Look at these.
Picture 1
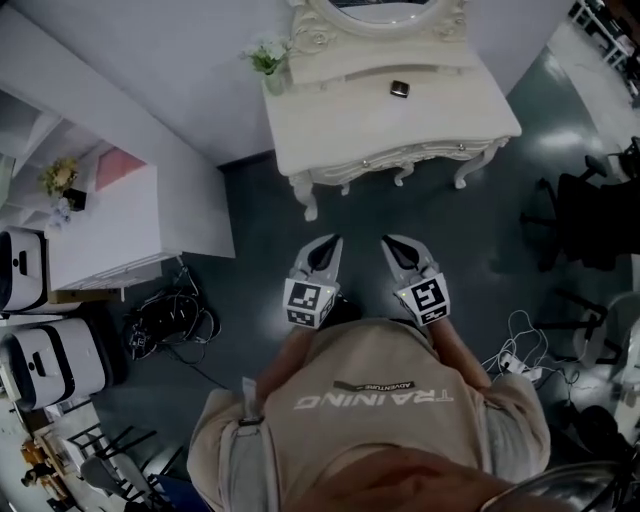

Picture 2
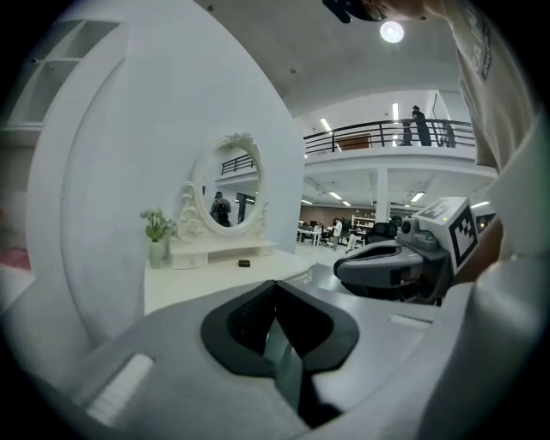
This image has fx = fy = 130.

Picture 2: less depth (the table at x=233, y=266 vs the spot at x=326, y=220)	The table at x=233, y=266
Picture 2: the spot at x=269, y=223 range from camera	4 ft
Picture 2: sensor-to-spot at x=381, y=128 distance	7 ft
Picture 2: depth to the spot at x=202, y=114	2 ft
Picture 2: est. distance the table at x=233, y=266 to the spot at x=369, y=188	16 ft
